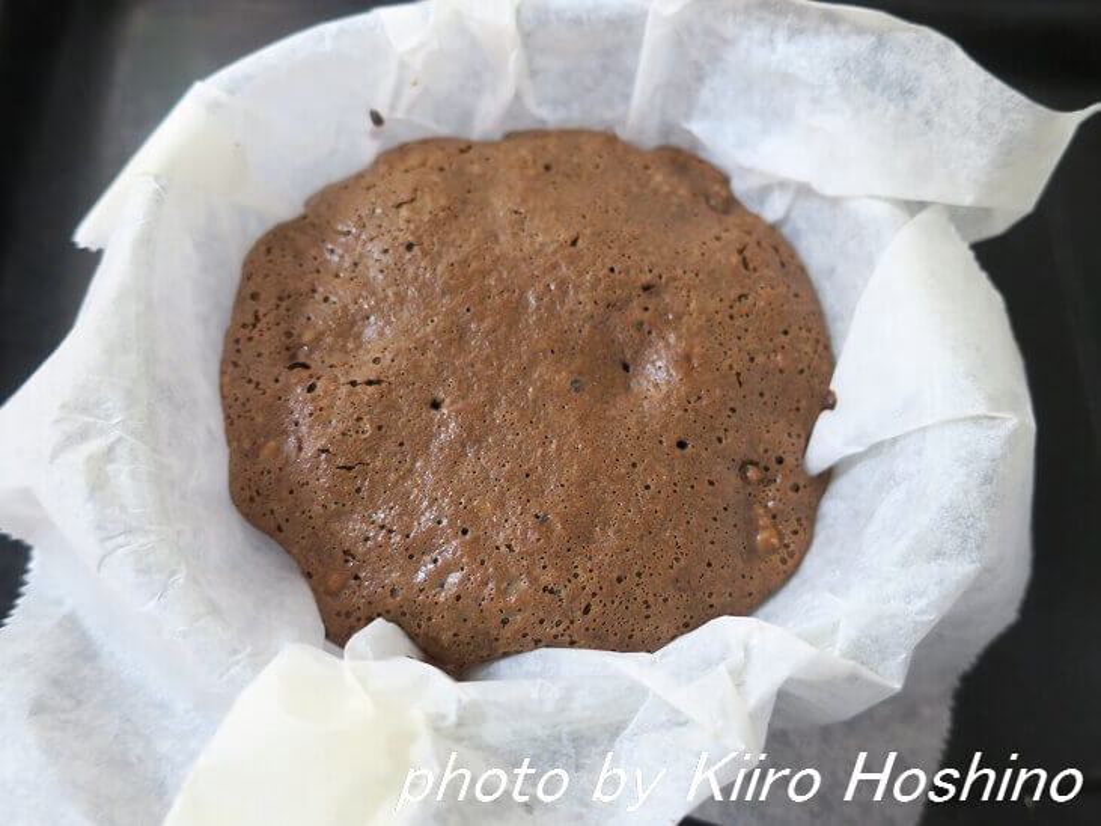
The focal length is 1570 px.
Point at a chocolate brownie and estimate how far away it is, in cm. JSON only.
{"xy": [529, 394], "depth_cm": 39.1}
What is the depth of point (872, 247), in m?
0.402
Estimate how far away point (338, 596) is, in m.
0.386
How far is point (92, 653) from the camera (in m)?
0.375
